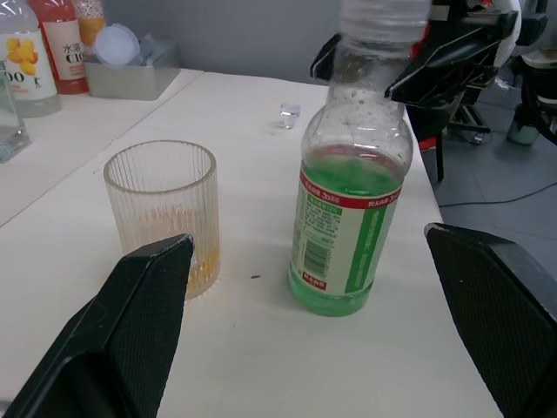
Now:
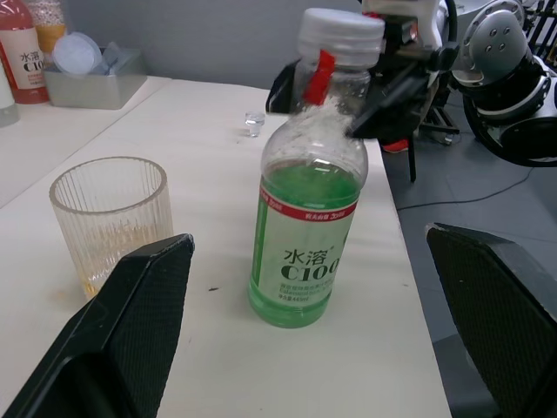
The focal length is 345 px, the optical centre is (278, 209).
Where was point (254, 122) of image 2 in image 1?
[289, 114]
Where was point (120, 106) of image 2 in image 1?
[156, 97]
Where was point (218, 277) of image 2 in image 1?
[258, 265]
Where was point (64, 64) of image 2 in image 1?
[105, 55]
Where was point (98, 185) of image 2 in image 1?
[147, 168]
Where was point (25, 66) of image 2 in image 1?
[67, 57]
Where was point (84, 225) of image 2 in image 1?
[137, 205]
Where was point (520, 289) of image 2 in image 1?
on the gripper
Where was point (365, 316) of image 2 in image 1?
[410, 309]
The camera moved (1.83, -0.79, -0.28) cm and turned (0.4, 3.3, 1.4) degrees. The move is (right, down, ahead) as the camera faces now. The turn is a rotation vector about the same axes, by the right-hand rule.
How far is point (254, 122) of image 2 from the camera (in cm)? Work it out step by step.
Match in image 1: (289, 114)
Lens distortion: small
Corrected for the turn = (289, 114) rotated by (-0.4, -3.3, -1.4) degrees = (267, 117)
Parallax in x = 267 − 254 = 13 px
Pixels from centre = 267 − 278 = -11 px
Depth = (focal length × move right − pixels from centre × move ahead) / parallax = (345 × 1.83 − (-11) × (-0.28)) / 13 = (631.35 − 3.08) / 13 = 628.27 / 13 = 48.3 cm
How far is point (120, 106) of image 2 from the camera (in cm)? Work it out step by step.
Match in image 1: (156, 97)
Lens distortion: small
Corrected for the turn = (156, 97) rotated by (-0.4, -3.3, -1.4) degrees = (131, 100)
Parallax in x = 131 − 120 = 11 px
Pixels from centre = 131 − 278 = -147 px
Depth = (focal length × move right − pixels from centre × move ahead) / parallax = (345 × 1.83 − (-147) × (-0.28)) / 11 = (631.35 − 41.16) / 11 = 590.19 / 11 = 53.7 cm
